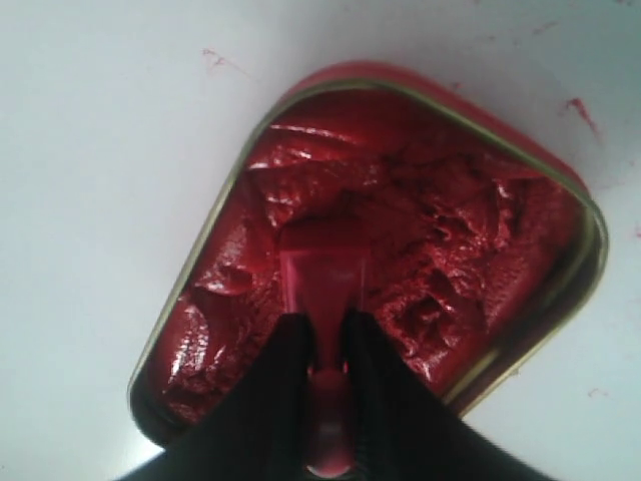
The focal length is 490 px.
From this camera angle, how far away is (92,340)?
22.0 centimetres

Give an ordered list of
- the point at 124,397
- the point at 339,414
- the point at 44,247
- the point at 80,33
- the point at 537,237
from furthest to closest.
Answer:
the point at 124,397, the point at 44,247, the point at 80,33, the point at 537,237, the point at 339,414

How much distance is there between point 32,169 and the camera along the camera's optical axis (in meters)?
0.18

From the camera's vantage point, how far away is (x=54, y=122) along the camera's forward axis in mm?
167

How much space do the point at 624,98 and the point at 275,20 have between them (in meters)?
0.08

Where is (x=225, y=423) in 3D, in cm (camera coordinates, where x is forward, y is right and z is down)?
(7.2, -1.4, 3.0)

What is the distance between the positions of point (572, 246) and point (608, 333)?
0.04 metres

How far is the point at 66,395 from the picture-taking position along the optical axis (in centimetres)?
24.9

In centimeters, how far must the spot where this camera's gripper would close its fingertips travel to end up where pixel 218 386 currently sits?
3.7

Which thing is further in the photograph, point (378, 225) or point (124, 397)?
point (124, 397)

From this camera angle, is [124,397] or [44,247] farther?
[124,397]

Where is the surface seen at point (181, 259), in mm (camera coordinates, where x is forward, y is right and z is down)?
(178, -50, 15)

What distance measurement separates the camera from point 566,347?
0.15 meters

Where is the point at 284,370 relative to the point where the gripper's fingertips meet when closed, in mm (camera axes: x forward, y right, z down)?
(-31, -8, -5)

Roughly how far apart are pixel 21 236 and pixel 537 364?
19.7 centimetres

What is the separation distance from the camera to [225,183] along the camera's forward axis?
15.2 centimetres

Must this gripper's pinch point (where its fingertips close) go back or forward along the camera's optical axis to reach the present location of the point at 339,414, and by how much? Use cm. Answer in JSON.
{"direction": "back", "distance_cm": 2.7}

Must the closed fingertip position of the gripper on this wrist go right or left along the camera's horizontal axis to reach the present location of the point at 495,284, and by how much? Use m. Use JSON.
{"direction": "right", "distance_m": 0.041}

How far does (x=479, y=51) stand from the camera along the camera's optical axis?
0.12m

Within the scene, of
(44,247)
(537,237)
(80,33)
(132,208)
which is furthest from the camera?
(44,247)

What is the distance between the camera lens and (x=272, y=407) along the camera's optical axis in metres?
0.08

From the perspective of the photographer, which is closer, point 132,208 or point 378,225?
point 378,225

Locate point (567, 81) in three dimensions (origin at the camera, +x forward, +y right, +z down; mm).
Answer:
(112, 56, -31)

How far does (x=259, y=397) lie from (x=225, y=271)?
0.159ft

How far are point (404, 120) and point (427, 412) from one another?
61 mm

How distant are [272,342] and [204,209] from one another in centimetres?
7.6

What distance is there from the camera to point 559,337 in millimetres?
145
